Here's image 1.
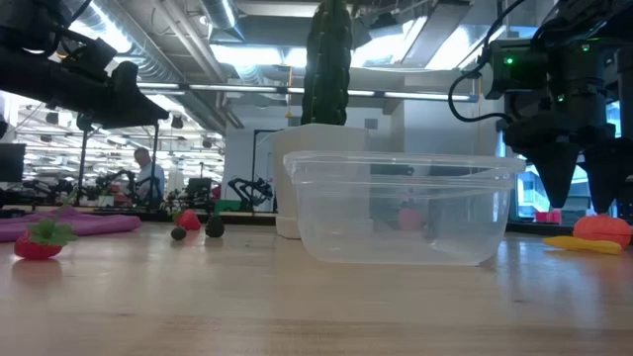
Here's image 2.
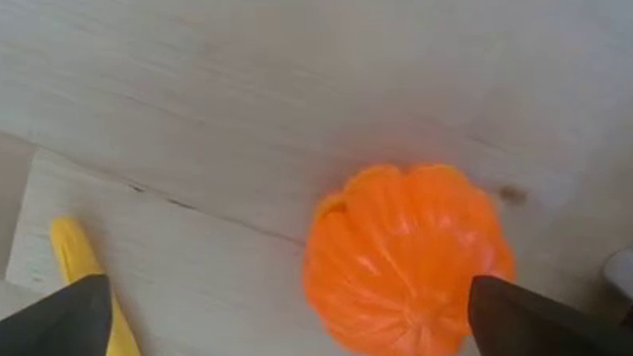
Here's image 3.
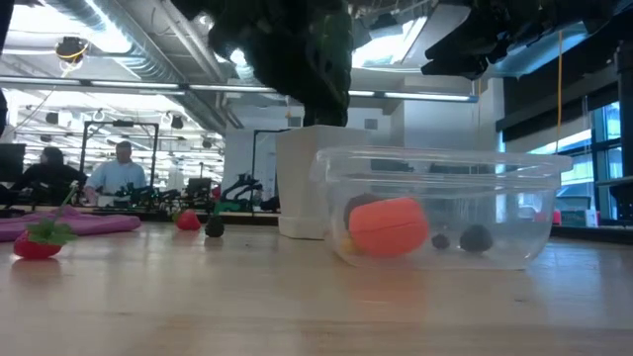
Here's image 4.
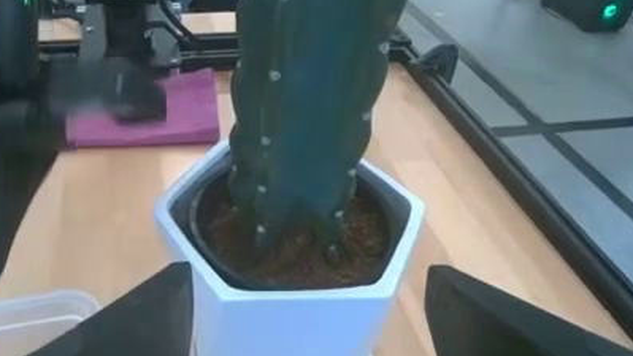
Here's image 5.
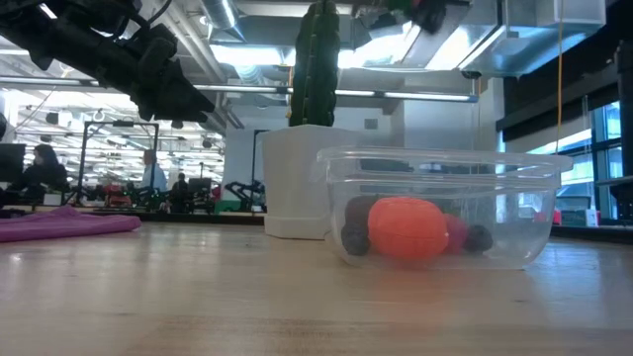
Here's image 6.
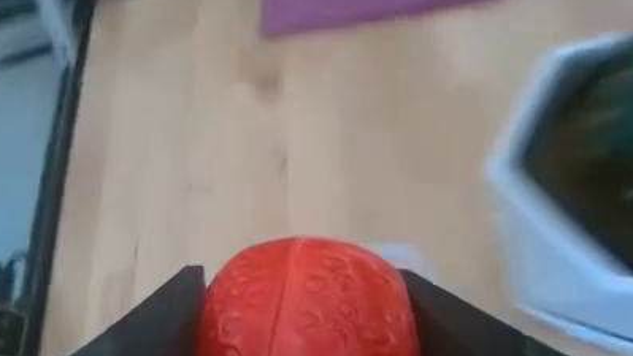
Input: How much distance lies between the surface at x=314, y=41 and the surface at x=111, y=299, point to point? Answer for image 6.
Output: 12.0 in
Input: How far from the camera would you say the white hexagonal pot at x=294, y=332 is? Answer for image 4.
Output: 9.7 in
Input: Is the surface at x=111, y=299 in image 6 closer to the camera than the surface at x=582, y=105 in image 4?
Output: yes
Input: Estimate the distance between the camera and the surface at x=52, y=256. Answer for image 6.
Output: 18.4 in
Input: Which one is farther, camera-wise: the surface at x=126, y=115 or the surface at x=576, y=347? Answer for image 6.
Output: the surface at x=126, y=115
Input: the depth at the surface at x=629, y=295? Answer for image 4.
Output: 16.5 in
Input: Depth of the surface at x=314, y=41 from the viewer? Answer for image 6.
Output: 19.7 in
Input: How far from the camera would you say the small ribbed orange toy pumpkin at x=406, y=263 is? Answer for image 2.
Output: 4.7 in
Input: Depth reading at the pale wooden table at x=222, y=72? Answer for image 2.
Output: 5.3 in
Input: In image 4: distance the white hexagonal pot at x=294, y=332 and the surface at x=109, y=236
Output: 9.5 in
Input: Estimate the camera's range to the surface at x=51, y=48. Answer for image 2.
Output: 5.1 in
